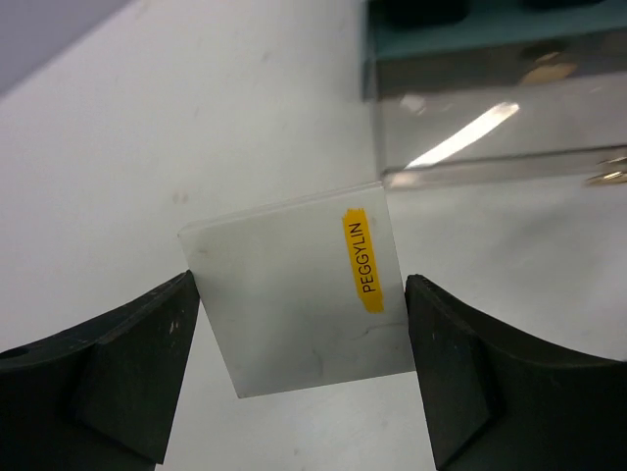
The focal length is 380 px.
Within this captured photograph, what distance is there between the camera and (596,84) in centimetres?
38.1

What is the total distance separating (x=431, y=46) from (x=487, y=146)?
0.125 meters

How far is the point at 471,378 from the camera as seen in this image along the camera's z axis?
0.277ft

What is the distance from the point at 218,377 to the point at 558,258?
0.359 metres

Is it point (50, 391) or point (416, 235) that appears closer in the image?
point (50, 391)

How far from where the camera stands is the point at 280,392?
164mm

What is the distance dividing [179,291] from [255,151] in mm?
310

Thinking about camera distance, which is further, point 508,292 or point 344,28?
point 344,28

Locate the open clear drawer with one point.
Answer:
(489, 127)

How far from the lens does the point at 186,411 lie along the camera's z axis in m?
0.394

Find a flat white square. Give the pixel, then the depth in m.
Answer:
(284,285), 0.145 m

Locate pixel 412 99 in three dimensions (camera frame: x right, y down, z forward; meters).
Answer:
(0.100, -0.145, 0.393)

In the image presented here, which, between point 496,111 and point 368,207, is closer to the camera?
point 368,207

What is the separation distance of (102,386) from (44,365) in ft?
0.065

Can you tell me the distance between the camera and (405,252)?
387 millimetres

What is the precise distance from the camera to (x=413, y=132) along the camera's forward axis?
1.308ft

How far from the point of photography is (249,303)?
0.150 metres

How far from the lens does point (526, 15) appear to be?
0.311 metres

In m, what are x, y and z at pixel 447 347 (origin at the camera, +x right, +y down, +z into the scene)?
(0.035, 0.028, 0.101)
